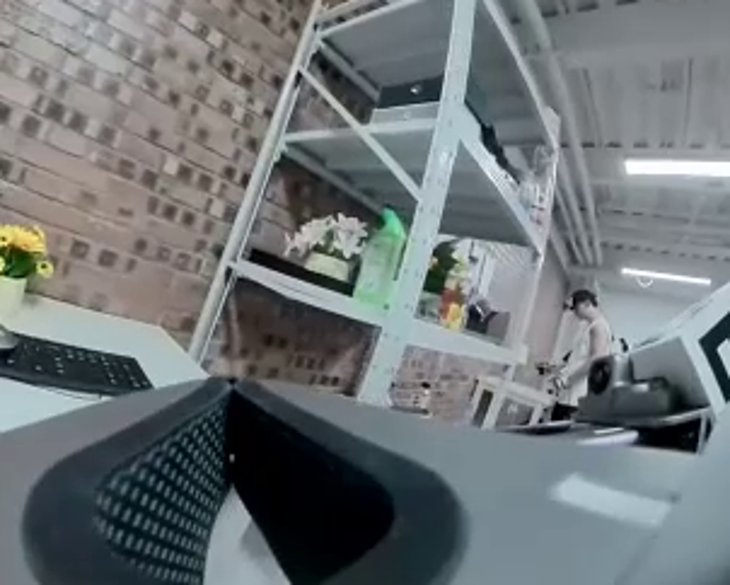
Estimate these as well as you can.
Along the camera's viewing axis, the keyboard seen at (8, 351) is 340 millimeters out.
From the camera's viewpoint, the farther of the spot at (523, 3) and the spot at (221, 54) is the spot at (523, 3).
Along the optical axis, the spot at (308, 209) is offset behind the spot at (247, 13) by 389 millimeters.
Looking through the camera, the spot at (233, 61) is about 902 millimeters away.
The spot at (71, 143) appears at a camera distance of 614 millimeters.
